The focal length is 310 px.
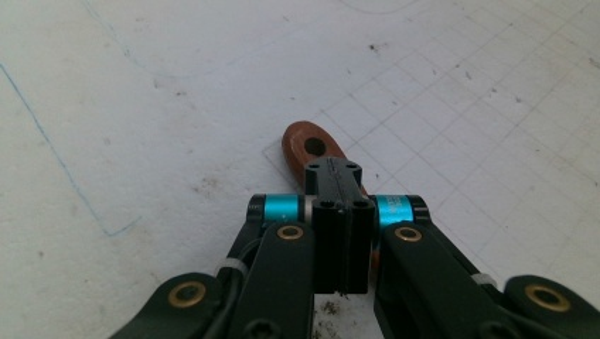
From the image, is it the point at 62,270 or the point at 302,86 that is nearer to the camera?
the point at 62,270

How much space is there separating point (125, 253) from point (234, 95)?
0.289 ft

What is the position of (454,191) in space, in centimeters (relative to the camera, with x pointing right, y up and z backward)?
(7.2, -1.1, -14.1)

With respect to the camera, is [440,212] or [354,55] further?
[354,55]

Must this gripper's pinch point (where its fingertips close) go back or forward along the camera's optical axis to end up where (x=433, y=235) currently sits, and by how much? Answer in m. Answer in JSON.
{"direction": "back", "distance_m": 0.044}

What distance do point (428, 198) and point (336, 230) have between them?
0.262 feet

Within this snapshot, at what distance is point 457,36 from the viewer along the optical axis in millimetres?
198

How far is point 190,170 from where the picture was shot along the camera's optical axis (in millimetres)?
135

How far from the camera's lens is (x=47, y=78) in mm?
154

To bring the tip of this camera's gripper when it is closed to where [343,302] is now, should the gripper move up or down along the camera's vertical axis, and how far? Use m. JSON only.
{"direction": "down", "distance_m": 0.044}

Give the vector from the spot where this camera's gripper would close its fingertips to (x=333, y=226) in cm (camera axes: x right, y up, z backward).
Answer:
(-0.2, -0.8, 3.7)

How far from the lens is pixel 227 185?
0.133 m

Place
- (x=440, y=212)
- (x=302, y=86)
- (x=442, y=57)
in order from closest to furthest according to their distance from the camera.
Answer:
(x=440, y=212) < (x=302, y=86) < (x=442, y=57)

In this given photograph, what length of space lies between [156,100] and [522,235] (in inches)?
7.15

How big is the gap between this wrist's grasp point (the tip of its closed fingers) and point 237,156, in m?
0.050

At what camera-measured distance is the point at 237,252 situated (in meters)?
0.071

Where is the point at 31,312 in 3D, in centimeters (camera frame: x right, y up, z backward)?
(-9.1, -4.9, -10.4)

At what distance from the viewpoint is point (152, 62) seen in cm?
16.5

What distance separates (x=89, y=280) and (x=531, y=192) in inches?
7.54

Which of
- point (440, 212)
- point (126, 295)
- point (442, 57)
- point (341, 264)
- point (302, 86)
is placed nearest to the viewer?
point (341, 264)

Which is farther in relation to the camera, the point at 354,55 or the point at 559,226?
the point at 354,55

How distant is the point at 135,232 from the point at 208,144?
48mm

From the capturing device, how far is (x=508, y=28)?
8.13 inches

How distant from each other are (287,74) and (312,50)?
0.082ft

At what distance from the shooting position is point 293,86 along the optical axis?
0.164m

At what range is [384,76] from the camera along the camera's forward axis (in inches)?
6.84

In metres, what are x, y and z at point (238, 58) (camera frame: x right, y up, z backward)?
(-0.034, 0.062, -0.171)
